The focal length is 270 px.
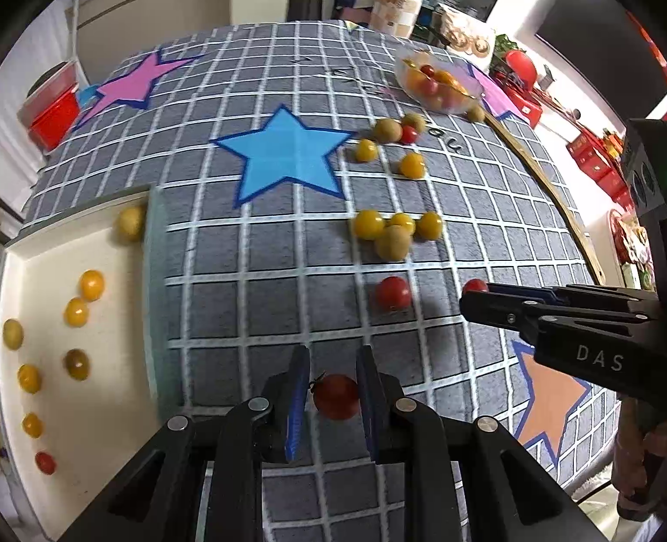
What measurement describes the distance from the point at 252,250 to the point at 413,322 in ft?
0.398

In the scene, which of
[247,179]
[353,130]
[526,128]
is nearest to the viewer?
[247,179]

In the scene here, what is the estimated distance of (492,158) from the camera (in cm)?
26.3

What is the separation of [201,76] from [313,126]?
19.8 centimetres

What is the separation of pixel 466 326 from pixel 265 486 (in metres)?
0.180

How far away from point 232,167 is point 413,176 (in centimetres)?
15.4

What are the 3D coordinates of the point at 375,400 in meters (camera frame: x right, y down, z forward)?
(0.014, 0.043, 0.080)

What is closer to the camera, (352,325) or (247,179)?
(352,325)

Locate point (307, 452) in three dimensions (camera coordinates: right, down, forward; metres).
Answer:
(-0.016, 0.110, 0.135)

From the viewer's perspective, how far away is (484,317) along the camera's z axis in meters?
0.131

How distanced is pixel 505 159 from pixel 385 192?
0.679 feet

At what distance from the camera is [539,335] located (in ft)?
0.258

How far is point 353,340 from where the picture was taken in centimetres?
16.6

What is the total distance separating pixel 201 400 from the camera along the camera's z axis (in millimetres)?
136

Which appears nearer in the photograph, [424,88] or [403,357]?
[403,357]

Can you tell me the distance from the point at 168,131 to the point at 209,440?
278 mm

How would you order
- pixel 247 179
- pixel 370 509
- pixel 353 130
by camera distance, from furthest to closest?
pixel 353 130 > pixel 247 179 > pixel 370 509

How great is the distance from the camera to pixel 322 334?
164mm

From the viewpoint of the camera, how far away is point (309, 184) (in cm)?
20.4

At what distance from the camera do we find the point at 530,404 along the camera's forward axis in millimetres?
164

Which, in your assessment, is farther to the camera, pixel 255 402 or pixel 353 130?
pixel 353 130

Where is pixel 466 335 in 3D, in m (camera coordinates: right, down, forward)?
(0.099, 0.047, 0.178)

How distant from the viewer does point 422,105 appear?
27.7 centimetres
